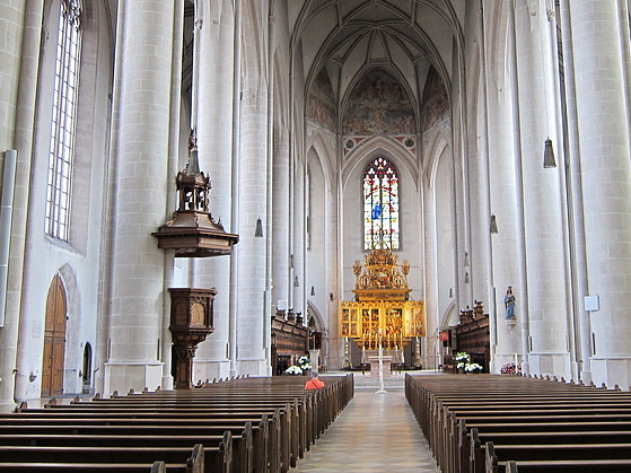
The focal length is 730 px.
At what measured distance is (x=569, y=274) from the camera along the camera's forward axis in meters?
17.7

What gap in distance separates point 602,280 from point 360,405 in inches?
316

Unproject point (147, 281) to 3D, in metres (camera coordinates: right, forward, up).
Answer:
(-2.63, 11.74, -0.70)

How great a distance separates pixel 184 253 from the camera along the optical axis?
1306 cm

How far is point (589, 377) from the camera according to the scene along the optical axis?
42.8ft

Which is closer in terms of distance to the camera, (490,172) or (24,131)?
(24,131)

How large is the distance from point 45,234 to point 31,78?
12705 millimetres

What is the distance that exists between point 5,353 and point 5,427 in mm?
3453

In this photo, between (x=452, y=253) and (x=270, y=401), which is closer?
(x=270, y=401)

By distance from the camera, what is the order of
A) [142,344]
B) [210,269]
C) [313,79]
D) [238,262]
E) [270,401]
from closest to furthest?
1. [270,401]
2. [142,344]
3. [210,269]
4. [238,262]
5. [313,79]

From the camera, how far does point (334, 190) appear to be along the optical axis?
131ft

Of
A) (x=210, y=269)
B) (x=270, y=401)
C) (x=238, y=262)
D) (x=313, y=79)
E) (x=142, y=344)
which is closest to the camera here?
(x=270, y=401)

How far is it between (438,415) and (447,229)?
32125 millimetres

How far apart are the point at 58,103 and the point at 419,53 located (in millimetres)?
20964

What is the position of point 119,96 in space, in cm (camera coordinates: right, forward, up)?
(-325, 1236, 233)

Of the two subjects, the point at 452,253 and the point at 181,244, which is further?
the point at 452,253

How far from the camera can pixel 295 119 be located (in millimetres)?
33580

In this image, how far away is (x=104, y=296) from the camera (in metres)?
12.0

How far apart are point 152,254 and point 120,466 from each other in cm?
830

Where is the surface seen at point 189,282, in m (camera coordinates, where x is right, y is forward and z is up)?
(-2.70, 16.01, -0.99)

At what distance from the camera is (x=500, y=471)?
3.75 meters

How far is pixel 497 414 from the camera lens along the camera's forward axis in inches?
256

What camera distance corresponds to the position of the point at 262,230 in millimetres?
21899
